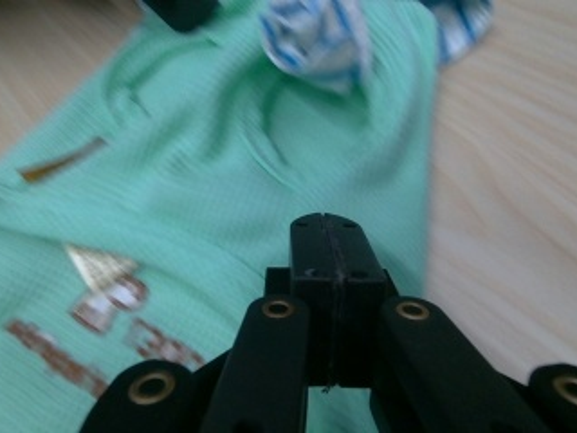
Operator: Point <563, 224> — depth?
Robot: 13.3 cm
Operator: Is point <480, 278> or is point <386, 374> the farther one from the camera?
Robot: Point <480, 278>
Operator: Range to point <107, 349>?
Robot: 12.9 cm
Operator: Would you say point <330, 87> lies more than 7 cm from where the camera is? (Y/N)
Robot: Y
Operator: what depth is point <31, 316> at
Robot: 13.7 cm
Operator: the depth at point <226, 195>?
Robot: 11.5 cm
Operator: Kindly provide the distance between point <330, 87> and point <226, 195>.
Robot: 7.2 cm
